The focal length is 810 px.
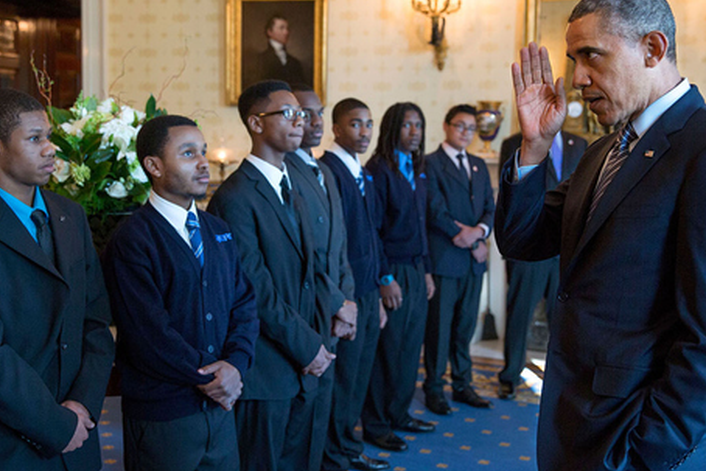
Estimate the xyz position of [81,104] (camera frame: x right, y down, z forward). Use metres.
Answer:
(-1.11, -0.53, 3.26)

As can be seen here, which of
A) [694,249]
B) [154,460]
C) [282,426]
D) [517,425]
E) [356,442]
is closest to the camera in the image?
[694,249]

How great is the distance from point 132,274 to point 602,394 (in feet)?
4.56

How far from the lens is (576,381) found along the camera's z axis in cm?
177

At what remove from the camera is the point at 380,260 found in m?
4.33

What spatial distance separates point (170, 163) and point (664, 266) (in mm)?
1516

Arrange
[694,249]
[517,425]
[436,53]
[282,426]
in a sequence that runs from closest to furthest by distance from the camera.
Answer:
1. [694,249]
2. [282,426]
3. [517,425]
4. [436,53]

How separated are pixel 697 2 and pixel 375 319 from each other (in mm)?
3719

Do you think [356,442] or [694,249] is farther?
[356,442]

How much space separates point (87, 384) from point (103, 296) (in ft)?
0.89

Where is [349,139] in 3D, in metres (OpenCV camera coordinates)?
(-0.02, -0.50, 4.17)

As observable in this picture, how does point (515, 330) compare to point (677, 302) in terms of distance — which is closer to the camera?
point (677, 302)

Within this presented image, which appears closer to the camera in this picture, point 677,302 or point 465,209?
point 677,302

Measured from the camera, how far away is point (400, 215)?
14.8 ft

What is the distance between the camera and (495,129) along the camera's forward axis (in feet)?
21.2

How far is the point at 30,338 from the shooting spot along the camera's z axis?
7.14 ft

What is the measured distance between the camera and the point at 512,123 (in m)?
6.53

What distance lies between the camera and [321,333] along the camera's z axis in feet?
10.3

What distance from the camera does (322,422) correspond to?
311 centimetres

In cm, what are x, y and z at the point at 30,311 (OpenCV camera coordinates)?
(-87, 21, 217)

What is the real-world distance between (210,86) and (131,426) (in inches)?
197

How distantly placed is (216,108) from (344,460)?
404cm

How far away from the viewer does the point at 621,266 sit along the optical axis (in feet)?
5.56
